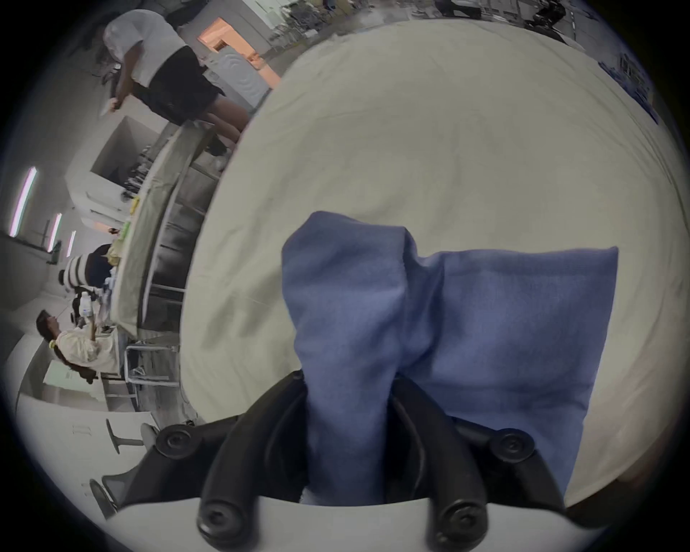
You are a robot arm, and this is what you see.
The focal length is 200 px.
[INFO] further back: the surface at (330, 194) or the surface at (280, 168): The surface at (280, 168).
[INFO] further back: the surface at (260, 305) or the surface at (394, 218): The surface at (260, 305).
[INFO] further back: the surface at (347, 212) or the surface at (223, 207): The surface at (223, 207).
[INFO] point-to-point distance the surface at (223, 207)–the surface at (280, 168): 12.3 centimetres.
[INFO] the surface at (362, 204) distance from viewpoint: 16.3 centimetres.
